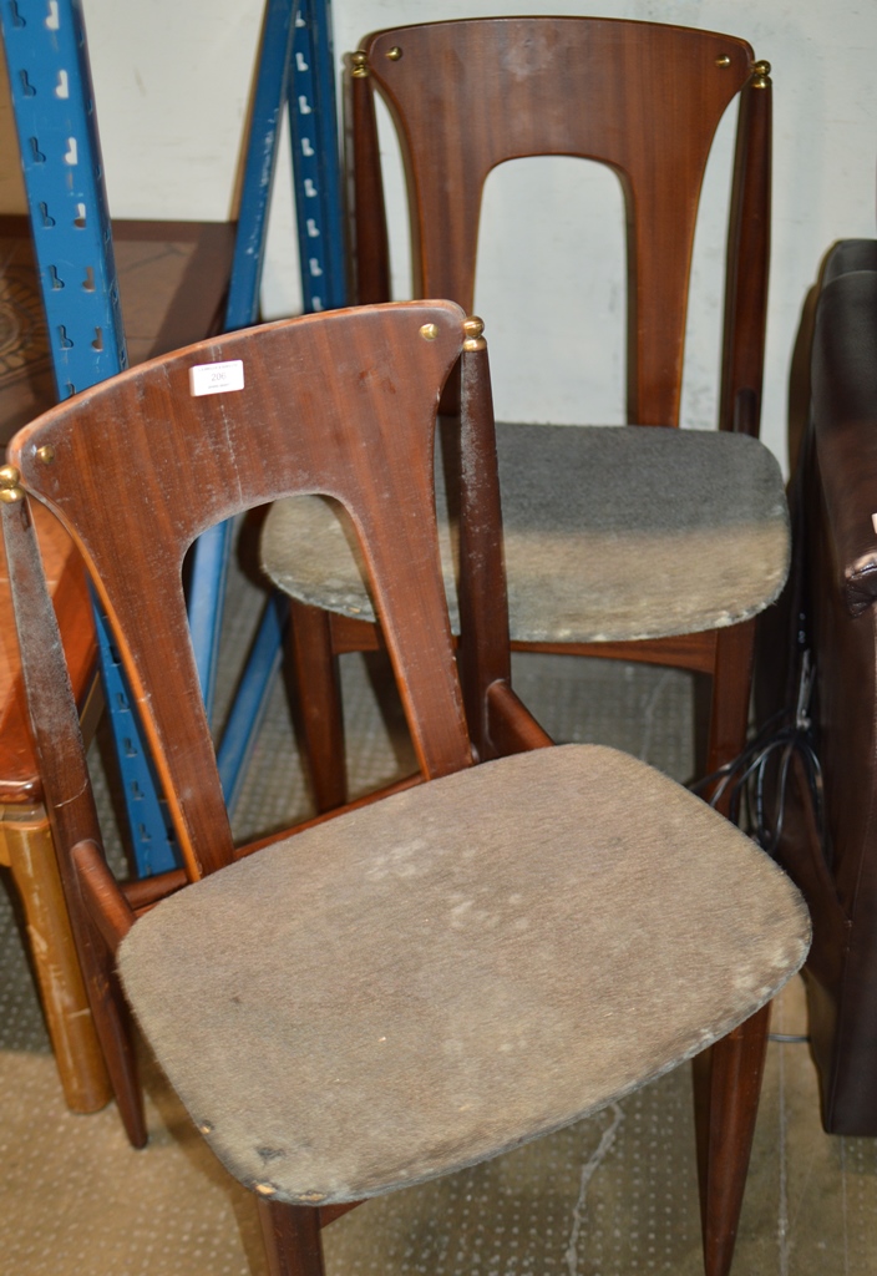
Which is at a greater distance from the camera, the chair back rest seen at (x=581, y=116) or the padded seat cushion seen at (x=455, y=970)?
That would be the chair back rest.
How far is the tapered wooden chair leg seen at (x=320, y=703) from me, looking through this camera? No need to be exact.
It's roughly 7 ft from the lens.
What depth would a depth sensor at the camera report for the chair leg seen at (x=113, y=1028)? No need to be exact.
The camera is 6 ft from the chair leg seen at (x=113, y=1028).
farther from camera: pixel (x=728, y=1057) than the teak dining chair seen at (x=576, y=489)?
nope
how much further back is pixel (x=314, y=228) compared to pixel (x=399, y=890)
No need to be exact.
I'd say 2 ft.
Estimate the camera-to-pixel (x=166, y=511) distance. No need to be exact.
Depth: 5 ft.
